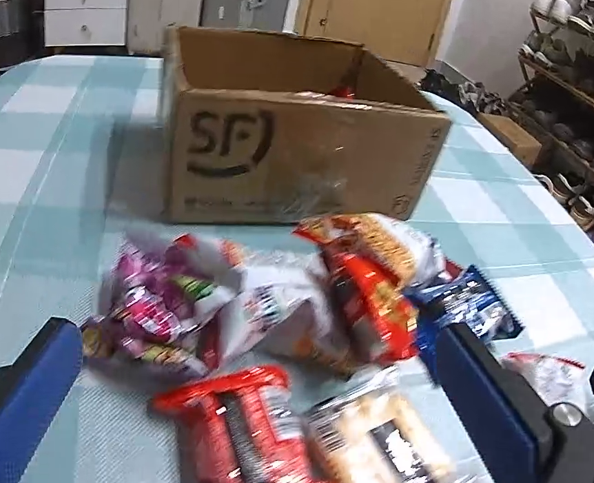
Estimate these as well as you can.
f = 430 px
The spot at (380, 1) nearer to the lens than the spot at (249, 207)?
[A] No
[B] Yes
-> [A]
How distant is the spot at (380, 1) from the spot at (355, 81)?
[A] 226.7 cm
[B] 105.5 cm
-> [A]
Tell me the distance from the viewpoint to the spot at (245, 296).
[A] 35.9 cm
[B] 22.5 cm
-> [B]
What's the distance from my viewpoint to the spot at (513, 402)?
[A] 15.1 cm
[B] 4.0 cm
[C] 7.8 cm
-> [C]
How far is the spot at (355, 81) from me, looking through this camera?
[A] 45.1 cm
[B] 20.6 cm
-> [A]
What's the z-distance of the spot at (203, 194) from the camera?
[A] 16.3 cm
[B] 33.3 cm
[C] 67.9 cm
[D] 8.0 cm
-> [B]
